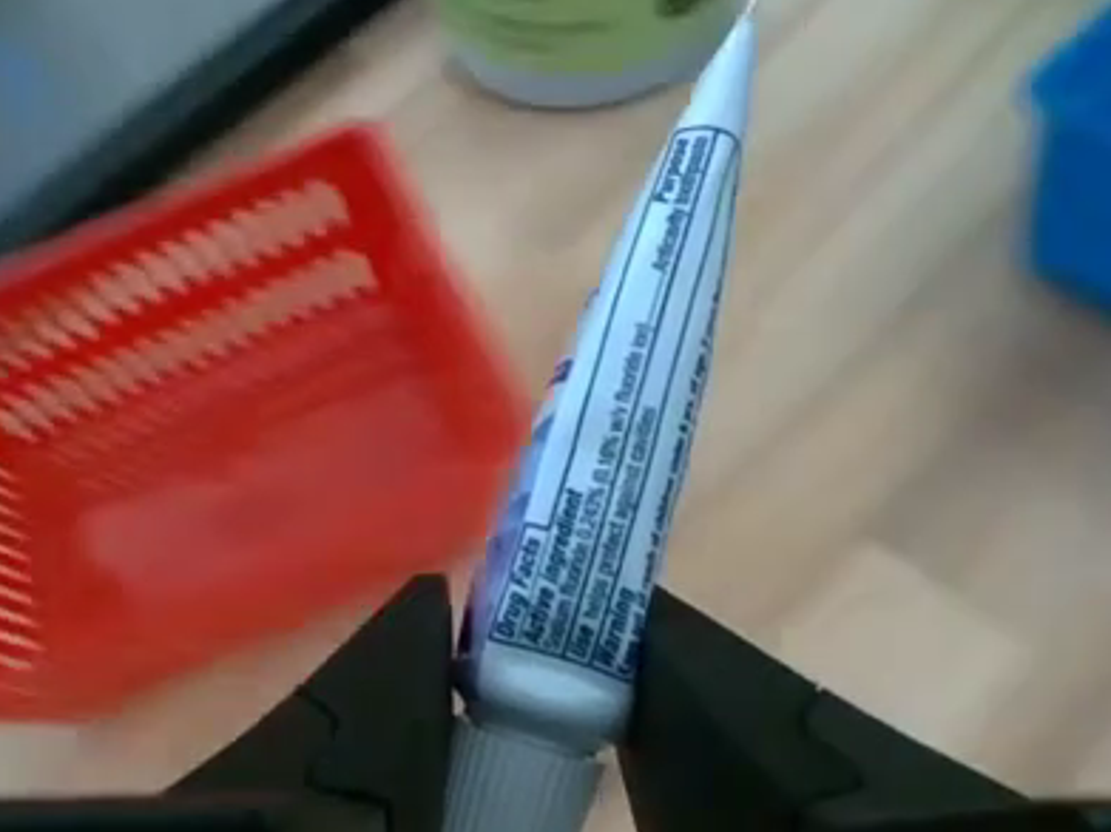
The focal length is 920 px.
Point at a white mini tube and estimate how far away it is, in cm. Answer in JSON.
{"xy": [558, 609], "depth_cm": 8.8}
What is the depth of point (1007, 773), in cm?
19.2
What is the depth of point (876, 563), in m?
0.217
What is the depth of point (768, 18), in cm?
30.9
